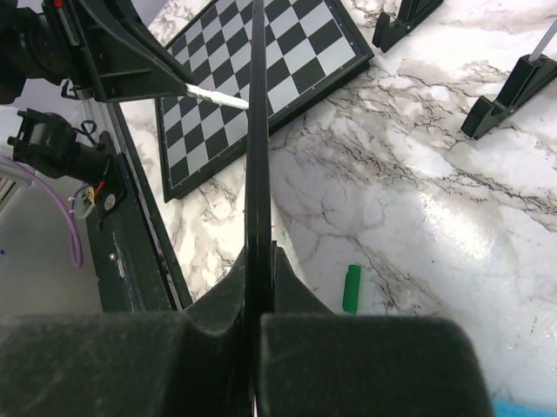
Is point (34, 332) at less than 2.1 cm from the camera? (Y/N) N
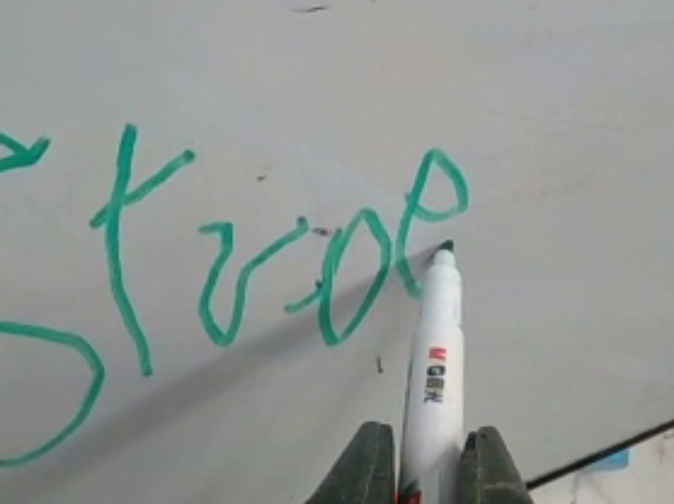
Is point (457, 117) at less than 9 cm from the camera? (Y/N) N
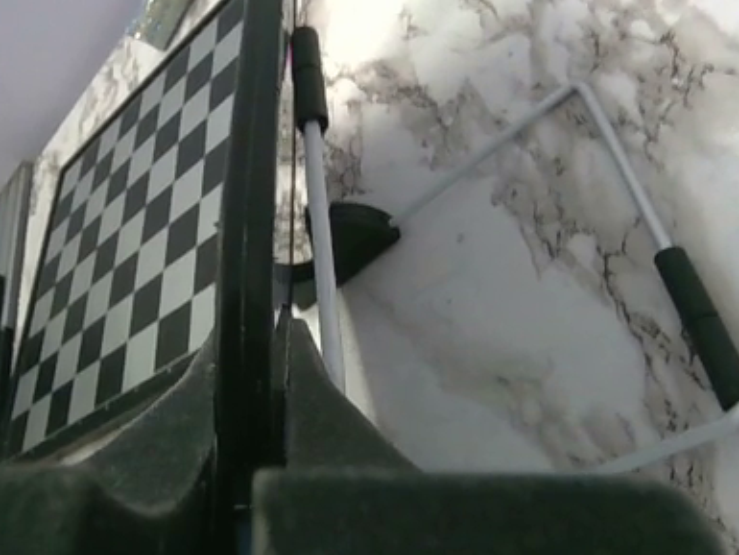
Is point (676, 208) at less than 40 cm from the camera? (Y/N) Y
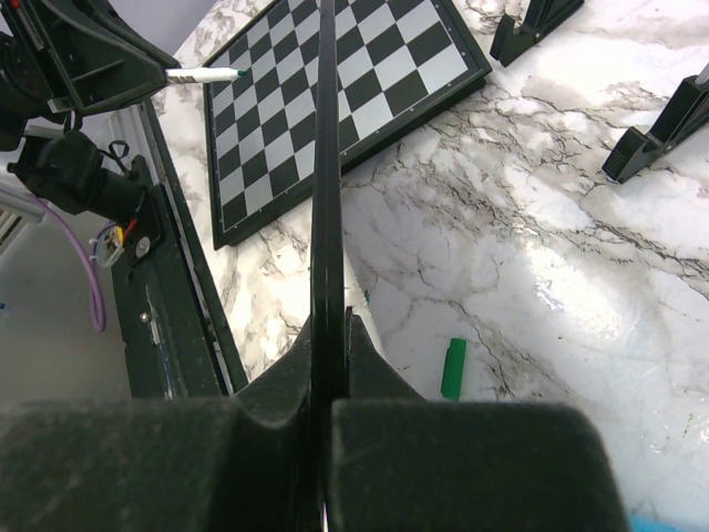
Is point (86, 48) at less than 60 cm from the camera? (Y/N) Y
